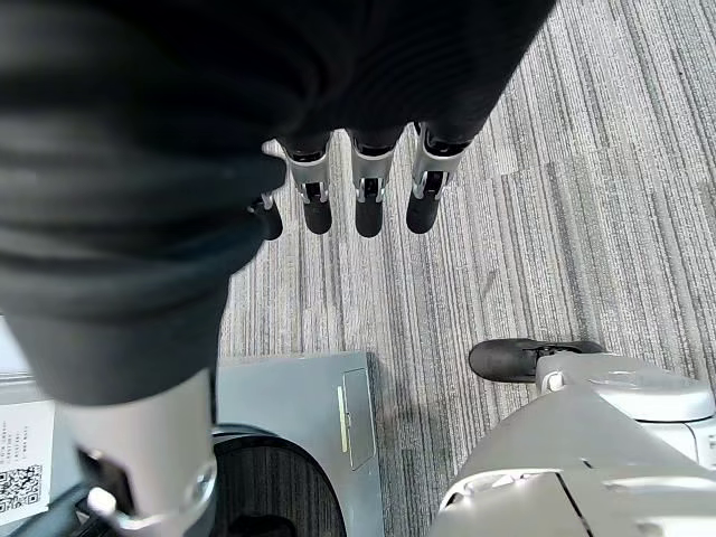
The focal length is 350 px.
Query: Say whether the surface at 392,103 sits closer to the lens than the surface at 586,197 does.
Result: yes
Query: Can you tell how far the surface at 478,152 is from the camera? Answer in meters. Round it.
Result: 0.62 m
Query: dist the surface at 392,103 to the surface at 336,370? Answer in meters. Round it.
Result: 0.48 m
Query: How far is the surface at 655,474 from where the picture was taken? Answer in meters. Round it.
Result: 0.10 m
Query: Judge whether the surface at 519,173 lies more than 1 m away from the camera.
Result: no
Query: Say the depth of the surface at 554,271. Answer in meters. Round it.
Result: 0.56 m
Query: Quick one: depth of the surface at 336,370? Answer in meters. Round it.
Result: 0.53 m
